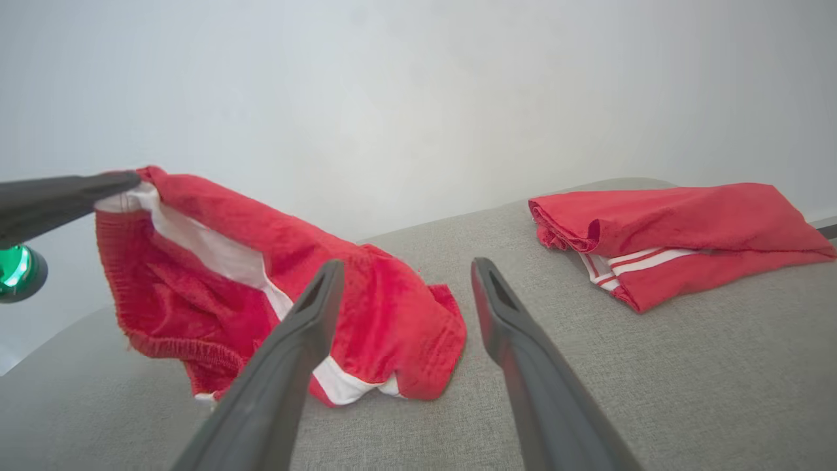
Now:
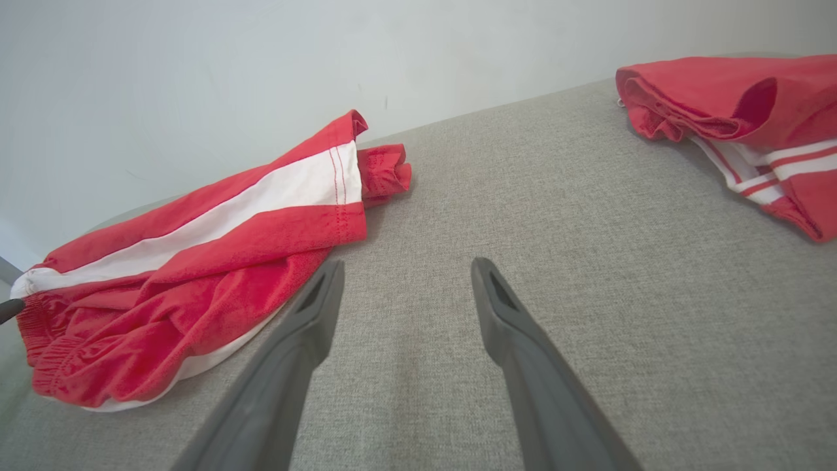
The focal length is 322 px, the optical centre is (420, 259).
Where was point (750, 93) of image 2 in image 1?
[591, 226]
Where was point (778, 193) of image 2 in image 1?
[617, 284]
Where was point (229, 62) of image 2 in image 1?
[238, 178]
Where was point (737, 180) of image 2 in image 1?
[596, 276]
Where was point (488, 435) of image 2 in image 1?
[446, 443]
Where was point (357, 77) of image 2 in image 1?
[343, 192]
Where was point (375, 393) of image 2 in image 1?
[370, 426]
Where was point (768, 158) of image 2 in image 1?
[609, 262]
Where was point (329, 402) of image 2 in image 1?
[338, 436]
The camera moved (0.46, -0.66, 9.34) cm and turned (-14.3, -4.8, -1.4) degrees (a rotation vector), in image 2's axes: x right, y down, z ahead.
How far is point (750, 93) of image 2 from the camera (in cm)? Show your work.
Match in image 1: (591, 226)
Lens distortion: too large to triangulate
Depth ≈ 15.1 cm
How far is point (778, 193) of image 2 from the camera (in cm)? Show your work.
Match in image 1: (617, 284)
Lens distortion: too large to triangulate
Depth ≈ 15.2 cm
